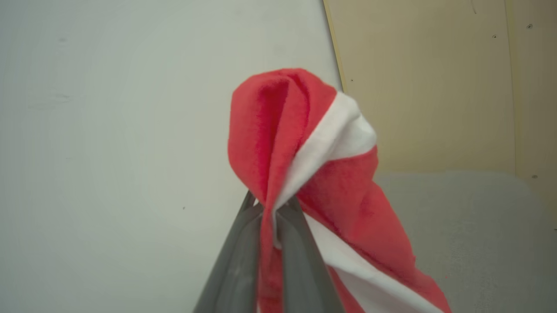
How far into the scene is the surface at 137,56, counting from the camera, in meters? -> Approximately 0.394 meters
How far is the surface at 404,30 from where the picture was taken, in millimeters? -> Approximately 586 millimeters
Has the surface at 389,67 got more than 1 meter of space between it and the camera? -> No
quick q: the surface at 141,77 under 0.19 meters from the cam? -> No
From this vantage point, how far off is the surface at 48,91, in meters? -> Approximately 0.318 meters
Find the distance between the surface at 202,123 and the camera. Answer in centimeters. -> Approximately 48.3 centimeters
